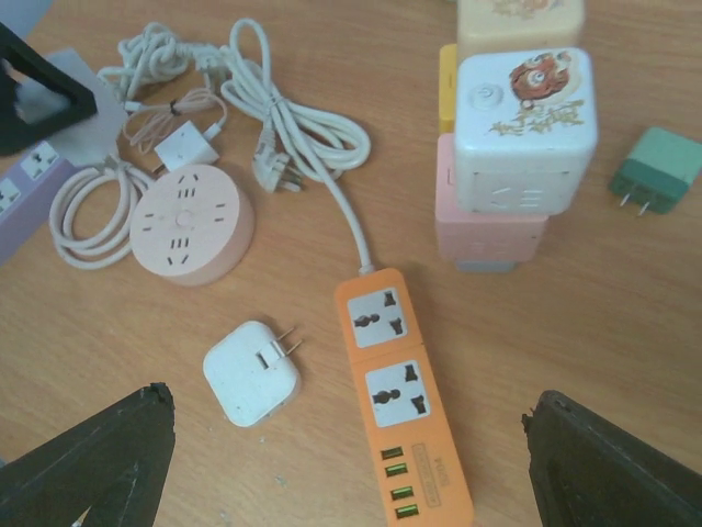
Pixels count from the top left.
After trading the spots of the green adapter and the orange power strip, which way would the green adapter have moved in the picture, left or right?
Left.

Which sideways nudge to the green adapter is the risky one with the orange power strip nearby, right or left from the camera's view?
Left.

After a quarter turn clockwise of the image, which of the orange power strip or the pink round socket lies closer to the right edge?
The pink round socket.

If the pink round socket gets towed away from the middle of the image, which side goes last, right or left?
Right.

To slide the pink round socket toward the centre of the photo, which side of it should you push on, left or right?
Left.

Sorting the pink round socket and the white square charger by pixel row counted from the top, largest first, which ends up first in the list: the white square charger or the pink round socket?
The white square charger.

